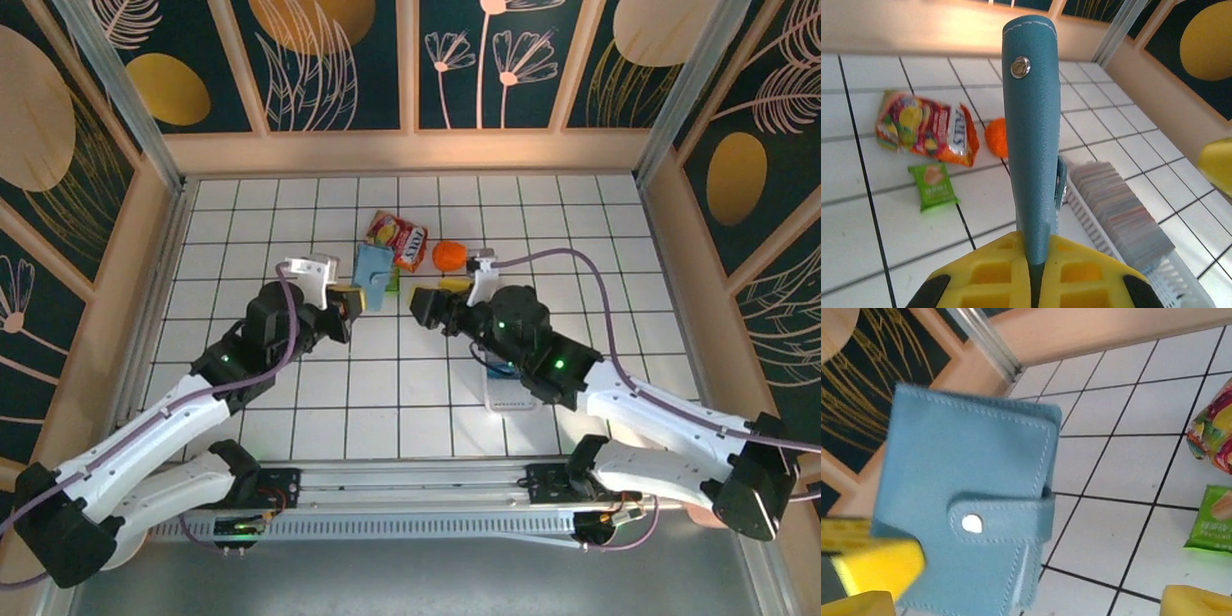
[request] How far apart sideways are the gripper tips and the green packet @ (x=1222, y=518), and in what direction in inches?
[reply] 7.2 inches to the right
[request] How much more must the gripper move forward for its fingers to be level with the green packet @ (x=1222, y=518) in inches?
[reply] 8.9 inches
